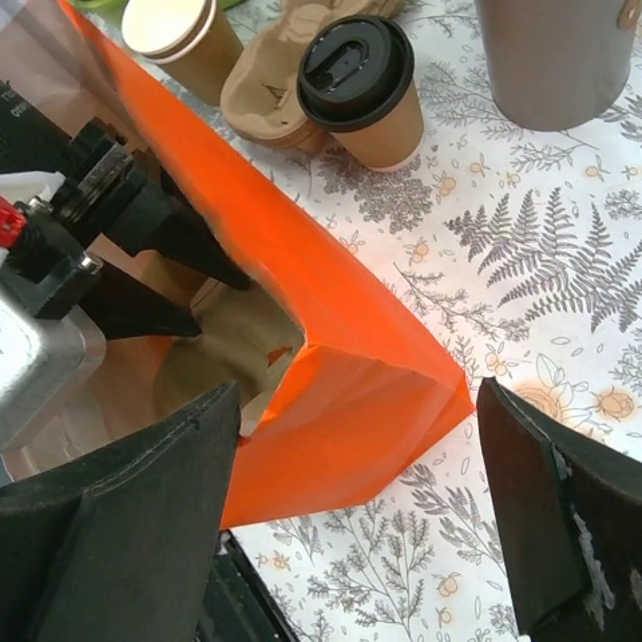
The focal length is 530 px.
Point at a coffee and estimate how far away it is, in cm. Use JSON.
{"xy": [356, 72], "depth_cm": 36.3}
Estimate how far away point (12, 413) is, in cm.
12.1
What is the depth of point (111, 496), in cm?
7.4
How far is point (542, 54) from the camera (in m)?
0.338
